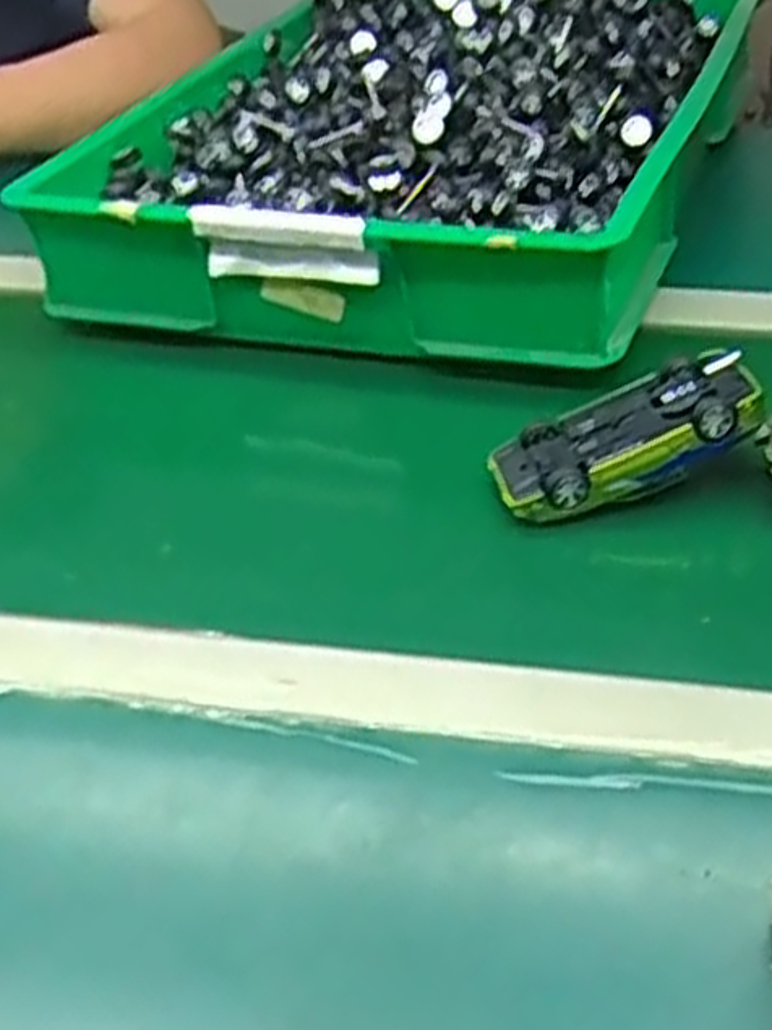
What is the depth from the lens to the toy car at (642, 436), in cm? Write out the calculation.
Opposite edges: (499, 500), (759, 383)
Real size parallel to the image plane ≈ 13.9 cm
Size in the image = √((759 - 499)² + (500 - 383)²) = 285 px
Focal length ≈ 1260 px
Distance from the camera = focal length · real size / size in the image = 1260 · 13.9 / 285 = 61.5 cm
